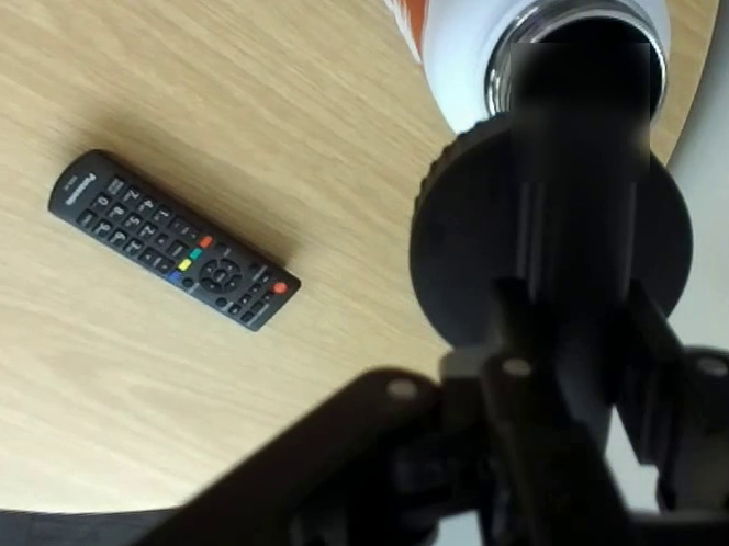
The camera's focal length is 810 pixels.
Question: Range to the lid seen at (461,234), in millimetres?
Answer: 181 millimetres

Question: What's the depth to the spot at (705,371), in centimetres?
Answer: 12.4 centimetres

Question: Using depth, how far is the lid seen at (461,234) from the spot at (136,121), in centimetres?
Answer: 35.1 centimetres

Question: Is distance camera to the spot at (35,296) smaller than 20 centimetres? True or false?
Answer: False

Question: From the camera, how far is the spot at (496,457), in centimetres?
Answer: 10.2 centimetres

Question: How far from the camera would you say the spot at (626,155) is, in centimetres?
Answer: 14.8 centimetres

